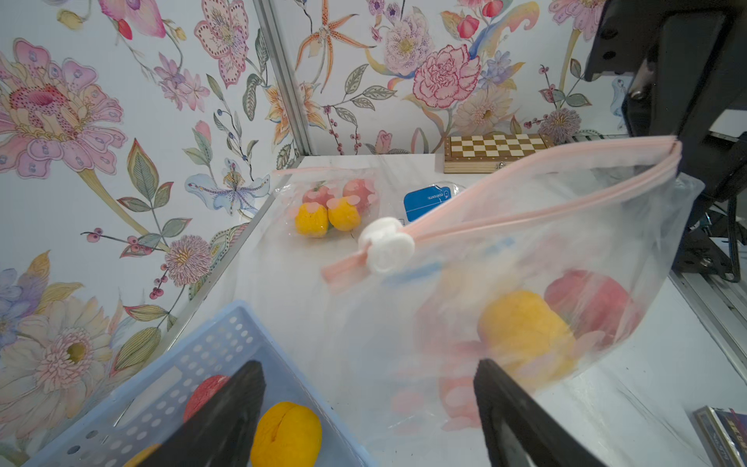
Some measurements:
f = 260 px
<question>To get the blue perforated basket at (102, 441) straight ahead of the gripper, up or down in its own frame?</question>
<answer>down</answer>
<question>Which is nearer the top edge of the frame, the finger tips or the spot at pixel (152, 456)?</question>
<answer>the finger tips</answer>
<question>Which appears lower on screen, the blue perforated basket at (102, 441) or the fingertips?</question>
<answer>the blue perforated basket at (102, 441)</answer>
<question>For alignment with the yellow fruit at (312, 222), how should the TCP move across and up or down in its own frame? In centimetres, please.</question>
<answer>left by 10.2 cm; down by 11.6 cm</answer>
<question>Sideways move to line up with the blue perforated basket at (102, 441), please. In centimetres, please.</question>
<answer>left by 27.1 cm</answer>
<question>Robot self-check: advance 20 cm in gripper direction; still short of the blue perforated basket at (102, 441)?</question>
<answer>no</answer>
